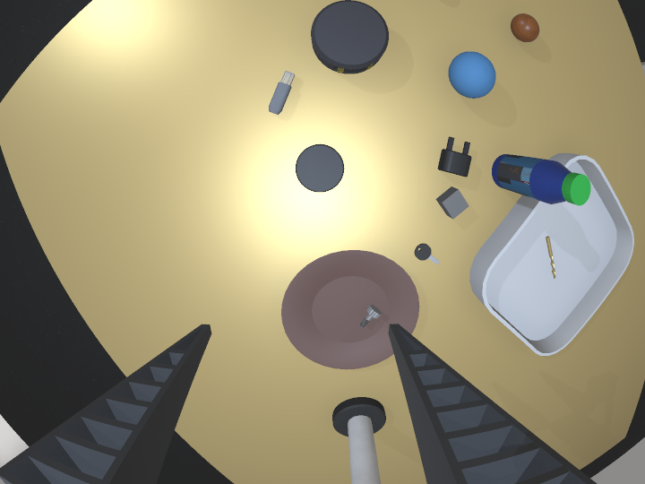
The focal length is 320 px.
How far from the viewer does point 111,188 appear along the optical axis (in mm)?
378

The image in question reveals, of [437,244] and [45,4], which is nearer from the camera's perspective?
[437,244]

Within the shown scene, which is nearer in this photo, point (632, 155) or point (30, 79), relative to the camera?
point (30, 79)

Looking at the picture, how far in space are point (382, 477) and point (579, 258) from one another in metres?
0.583

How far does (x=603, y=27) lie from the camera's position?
11.40 inches

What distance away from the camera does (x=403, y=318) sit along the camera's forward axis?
421 millimetres

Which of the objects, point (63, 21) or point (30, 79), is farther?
point (63, 21)

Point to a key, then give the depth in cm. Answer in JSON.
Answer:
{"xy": [425, 253], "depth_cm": 40.2}

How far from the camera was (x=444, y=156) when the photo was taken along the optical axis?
1.139 feet

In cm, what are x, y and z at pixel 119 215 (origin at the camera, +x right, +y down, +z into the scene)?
(-28.5, -3.7, 39.0)

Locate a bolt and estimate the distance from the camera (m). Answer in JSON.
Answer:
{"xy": [371, 313], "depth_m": 0.408}

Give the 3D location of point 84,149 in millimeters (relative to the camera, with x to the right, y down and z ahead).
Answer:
(-340, -133, 360)

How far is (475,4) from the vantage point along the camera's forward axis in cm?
30.2

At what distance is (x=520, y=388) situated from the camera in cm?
48.7

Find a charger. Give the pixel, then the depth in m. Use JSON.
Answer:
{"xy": [455, 159], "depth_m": 0.343}

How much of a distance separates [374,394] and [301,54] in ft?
1.648

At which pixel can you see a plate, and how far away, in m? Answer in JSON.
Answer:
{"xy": [343, 303], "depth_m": 0.422}

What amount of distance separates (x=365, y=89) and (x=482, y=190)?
7.71 inches

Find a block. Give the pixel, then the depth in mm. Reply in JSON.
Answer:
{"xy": [452, 203], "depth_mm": 361}

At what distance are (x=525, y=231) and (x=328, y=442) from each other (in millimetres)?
491

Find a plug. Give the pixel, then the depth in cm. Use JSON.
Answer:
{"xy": [281, 93], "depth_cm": 33.4}

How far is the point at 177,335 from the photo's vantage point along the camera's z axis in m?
0.448

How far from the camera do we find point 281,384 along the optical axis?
473mm
